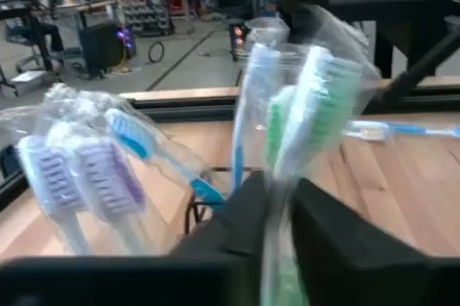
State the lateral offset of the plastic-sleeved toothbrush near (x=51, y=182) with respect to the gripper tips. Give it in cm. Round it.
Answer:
Just about 8 cm to the left.
